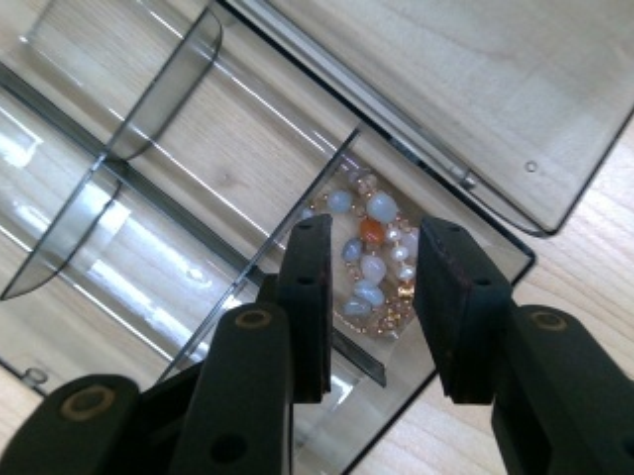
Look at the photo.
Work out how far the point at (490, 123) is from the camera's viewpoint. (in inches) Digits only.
6.1
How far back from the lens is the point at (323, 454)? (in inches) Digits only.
6.8
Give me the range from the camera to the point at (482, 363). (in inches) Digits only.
2.9
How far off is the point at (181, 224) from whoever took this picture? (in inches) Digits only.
6.6
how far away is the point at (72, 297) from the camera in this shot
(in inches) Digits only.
6.9
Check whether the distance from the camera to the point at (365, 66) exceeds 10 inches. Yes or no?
no
